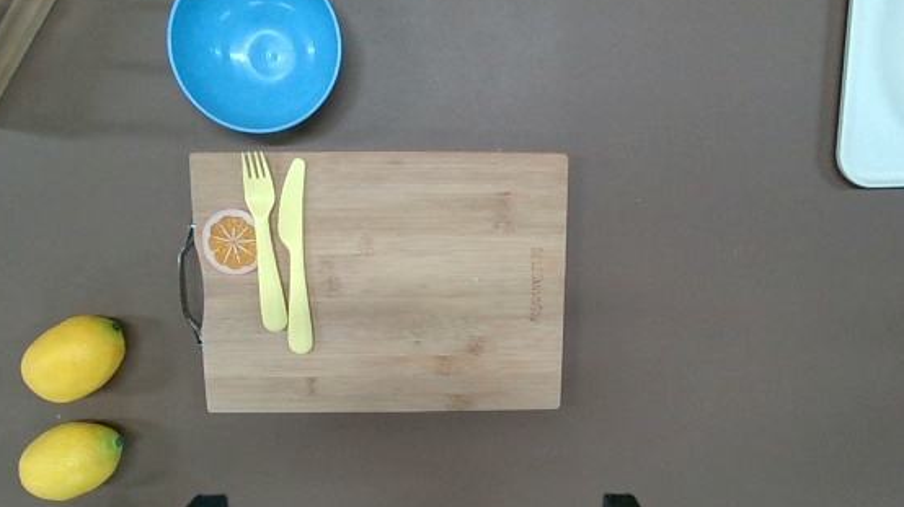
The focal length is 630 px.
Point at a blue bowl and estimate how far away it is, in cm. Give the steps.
Position in the image: (253, 30)
Edges: (168, 44), (340, 44)
Apparent span = 340 - 168 = 172 px
Real span: about 13.2 cm
Depth = focal length * real span / apparent span = 630 * 13.2 / 172 = 48.3 cm
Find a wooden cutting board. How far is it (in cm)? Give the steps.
Position in the image: (436, 250)
Edges: (203, 282), (563, 282)
Apparent span = 563 - 203 = 360 px
Real span: about 32.1 cm
Depth = focal length * real span / apparent span = 630 * 32.1 / 360 = 56.2 cm
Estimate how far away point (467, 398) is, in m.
0.59
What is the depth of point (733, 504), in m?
0.63
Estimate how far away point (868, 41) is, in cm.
55.9
